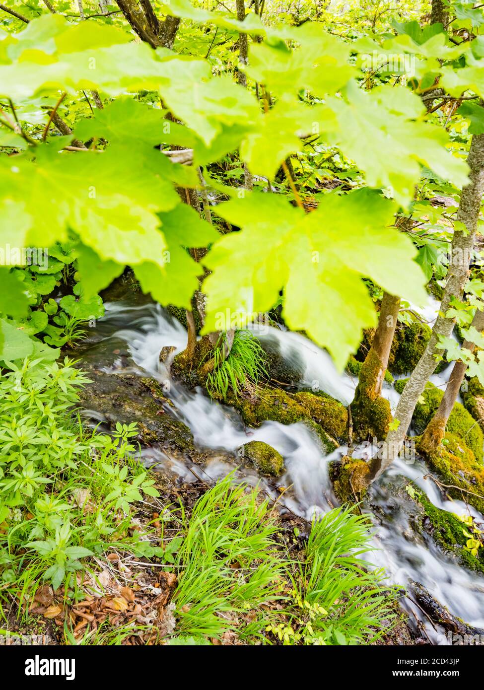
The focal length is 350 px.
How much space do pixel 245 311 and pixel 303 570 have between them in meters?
2.71

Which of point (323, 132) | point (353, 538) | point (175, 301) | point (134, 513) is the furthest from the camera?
point (353, 538)

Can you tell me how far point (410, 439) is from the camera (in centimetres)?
398

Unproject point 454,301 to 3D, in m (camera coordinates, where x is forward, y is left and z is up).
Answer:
(2.19, -1.32, 0.27)

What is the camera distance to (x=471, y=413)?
14.9ft

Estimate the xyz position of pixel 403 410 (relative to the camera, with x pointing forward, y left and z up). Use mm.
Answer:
(2832, -1297, -523)

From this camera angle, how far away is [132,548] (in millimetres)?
2084

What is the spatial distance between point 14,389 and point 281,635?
2138 mm

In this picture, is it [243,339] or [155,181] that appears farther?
[243,339]

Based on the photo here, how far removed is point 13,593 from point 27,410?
97cm

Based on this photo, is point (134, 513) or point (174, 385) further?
point (174, 385)

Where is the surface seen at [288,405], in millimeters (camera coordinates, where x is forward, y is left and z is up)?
(3949, -521, -679)

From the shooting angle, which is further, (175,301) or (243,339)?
(243,339)

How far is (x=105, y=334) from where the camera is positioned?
165 inches

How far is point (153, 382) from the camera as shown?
3711 mm

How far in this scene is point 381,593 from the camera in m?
2.73

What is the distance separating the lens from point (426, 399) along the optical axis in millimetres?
4289

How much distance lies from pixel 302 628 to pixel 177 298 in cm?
247

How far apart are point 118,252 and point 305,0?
717 cm

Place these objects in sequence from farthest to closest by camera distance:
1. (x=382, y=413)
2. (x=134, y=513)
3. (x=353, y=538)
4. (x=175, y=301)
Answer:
(x=382, y=413)
(x=353, y=538)
(x=134, y=513)
(x=175, y=301)

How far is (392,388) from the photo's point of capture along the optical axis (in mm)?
4598

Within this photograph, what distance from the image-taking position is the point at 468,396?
4.66 meters
